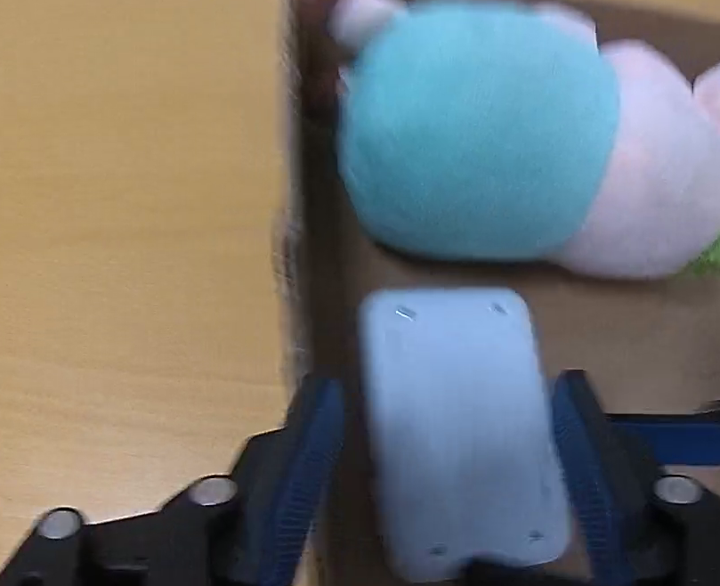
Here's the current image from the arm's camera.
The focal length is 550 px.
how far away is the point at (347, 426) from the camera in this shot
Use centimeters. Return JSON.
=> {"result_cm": 21.5}
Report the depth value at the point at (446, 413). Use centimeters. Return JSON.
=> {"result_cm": 19.7}
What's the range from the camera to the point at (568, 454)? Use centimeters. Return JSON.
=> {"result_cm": 10.3}
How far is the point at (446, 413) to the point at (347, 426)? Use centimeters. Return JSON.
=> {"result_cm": 4.1}
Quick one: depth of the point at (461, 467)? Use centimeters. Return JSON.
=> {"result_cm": 18.9}
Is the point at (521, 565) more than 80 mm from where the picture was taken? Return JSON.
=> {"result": true}
